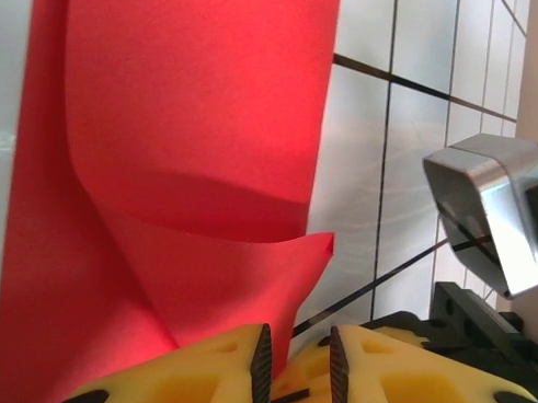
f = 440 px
From the lens, the red paper at <179, 60> is about 10.2 centimetres away.
For the TCP to aim directly at the red paper at <179, 60>, the required in-plane correction is 2.9 centimetres left and 5.4 centimetres up.
